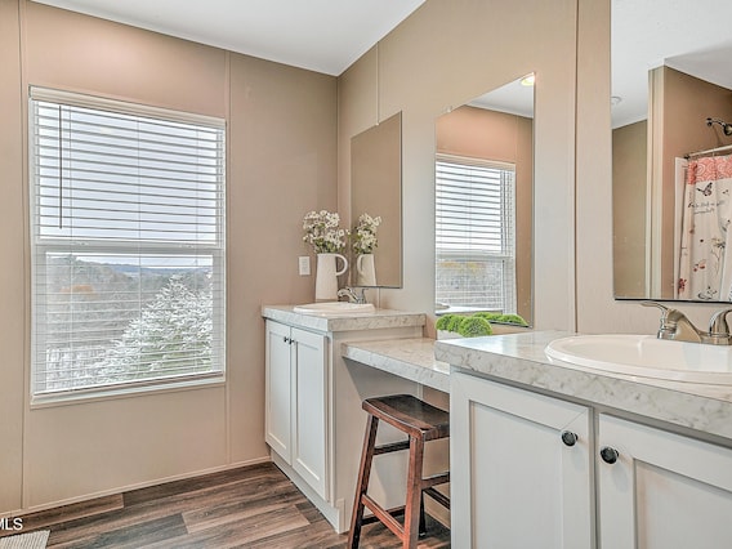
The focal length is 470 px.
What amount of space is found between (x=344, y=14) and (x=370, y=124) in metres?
0.59

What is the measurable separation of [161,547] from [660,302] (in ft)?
7.01

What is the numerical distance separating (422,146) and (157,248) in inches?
60.5

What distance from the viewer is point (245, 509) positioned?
231 centimetres

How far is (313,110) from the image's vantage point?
10.1 ft

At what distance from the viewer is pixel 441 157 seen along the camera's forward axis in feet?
7.29

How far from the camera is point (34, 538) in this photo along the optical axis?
2.08 meters

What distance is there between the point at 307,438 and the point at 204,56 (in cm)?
221

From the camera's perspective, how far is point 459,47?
211 cm

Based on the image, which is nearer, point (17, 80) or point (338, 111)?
point (17, 80)

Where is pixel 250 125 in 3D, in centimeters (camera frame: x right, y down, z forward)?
(-70, -91, 286)

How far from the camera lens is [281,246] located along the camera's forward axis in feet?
9.70

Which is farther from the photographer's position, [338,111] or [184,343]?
[338,111]

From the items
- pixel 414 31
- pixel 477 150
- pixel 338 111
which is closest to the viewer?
pixel 477 150

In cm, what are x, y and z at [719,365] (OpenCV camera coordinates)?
(84, 21, 111)

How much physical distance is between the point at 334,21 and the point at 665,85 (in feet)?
5.72

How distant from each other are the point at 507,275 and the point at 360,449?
1.02 metres

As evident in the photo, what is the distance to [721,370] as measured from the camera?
3.60ft

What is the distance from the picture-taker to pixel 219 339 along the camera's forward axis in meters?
2.78

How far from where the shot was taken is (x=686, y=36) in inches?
52.7

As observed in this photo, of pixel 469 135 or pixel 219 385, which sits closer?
pixel 469 135

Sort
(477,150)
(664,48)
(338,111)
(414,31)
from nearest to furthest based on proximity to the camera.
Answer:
1. (664,48)
2. (477,150)
3. (414,31)
4. (338,111)

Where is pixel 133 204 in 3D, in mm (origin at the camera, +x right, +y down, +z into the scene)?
(-1257, -379, 2546)
